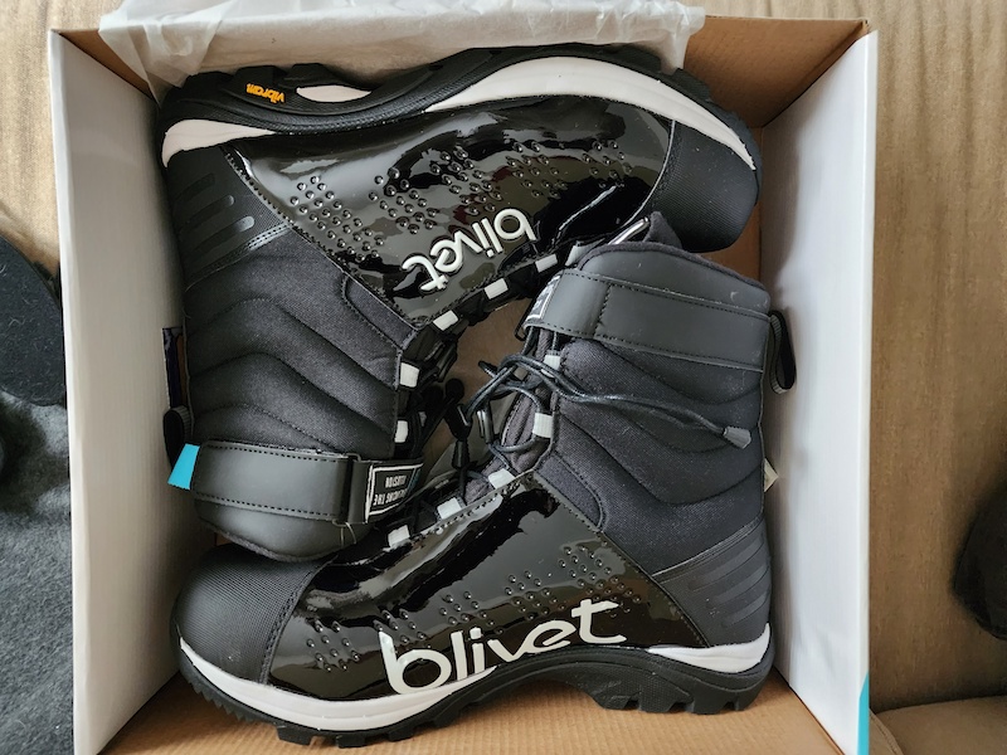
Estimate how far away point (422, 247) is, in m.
0.295
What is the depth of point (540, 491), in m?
0.297
